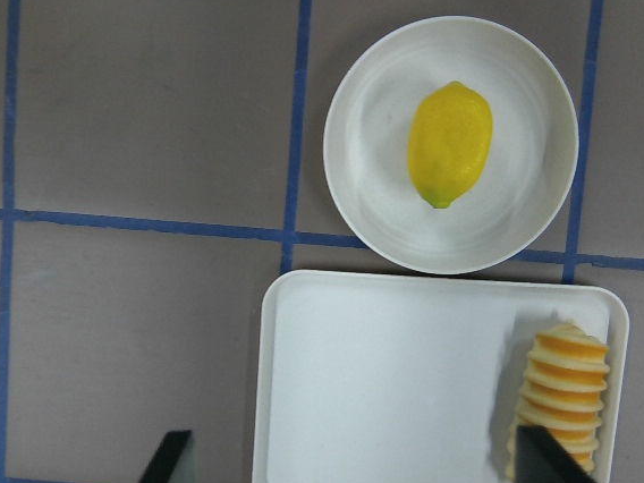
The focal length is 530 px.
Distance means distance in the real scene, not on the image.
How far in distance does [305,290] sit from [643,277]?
286 millimetres

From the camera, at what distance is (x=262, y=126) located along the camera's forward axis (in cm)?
43.9

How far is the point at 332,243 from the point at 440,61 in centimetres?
17.1

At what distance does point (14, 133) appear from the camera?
439 millimetres

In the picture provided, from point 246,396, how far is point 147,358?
9.1 centimetres

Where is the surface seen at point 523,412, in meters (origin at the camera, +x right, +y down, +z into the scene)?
(0.163, 0.139, 0.428)

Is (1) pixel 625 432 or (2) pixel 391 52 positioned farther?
(1) pixel 625 432

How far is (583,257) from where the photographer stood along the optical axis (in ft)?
1.470

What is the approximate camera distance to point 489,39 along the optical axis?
0.418m

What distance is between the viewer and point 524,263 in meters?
0.448

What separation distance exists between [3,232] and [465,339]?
1.326ft

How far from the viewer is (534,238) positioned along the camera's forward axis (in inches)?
16.45

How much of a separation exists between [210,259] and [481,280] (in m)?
0.231

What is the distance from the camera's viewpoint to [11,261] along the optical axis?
17.59 inches

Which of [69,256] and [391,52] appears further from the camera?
[69,256]

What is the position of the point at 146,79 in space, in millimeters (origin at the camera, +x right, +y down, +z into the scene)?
(-145, -134, 436)

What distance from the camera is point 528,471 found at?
136mm

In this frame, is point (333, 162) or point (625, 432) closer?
point (333, 162)

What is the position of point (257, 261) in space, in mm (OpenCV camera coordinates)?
(-55, 17, 448)

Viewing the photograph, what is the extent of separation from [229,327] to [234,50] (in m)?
0.231

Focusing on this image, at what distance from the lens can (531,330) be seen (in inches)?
17.73
